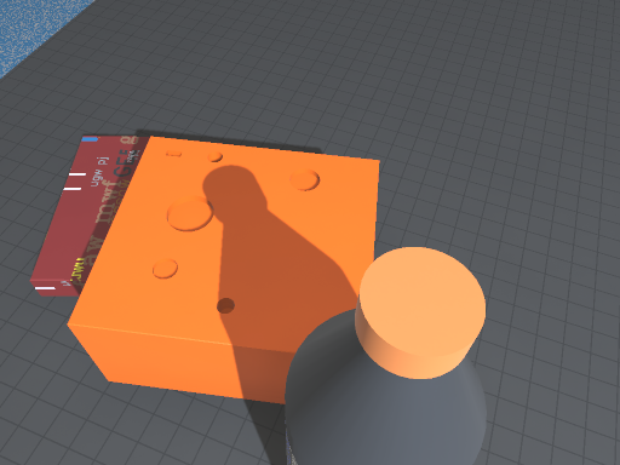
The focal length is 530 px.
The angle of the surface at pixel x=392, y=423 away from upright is 26 deg.
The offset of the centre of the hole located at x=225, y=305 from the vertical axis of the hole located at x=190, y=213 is 67 millimetres.
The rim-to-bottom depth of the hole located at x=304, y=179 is 4 millimetres.
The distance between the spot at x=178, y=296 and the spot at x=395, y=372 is 178 millimetres.
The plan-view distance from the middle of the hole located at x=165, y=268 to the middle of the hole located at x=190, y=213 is 40 millimetres.
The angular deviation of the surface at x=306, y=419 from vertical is 26 deg.
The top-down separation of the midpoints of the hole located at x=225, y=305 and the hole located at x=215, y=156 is 110 millimetres.
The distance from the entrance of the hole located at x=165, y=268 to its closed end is 3 millimetres.
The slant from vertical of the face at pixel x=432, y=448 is 26 deg.
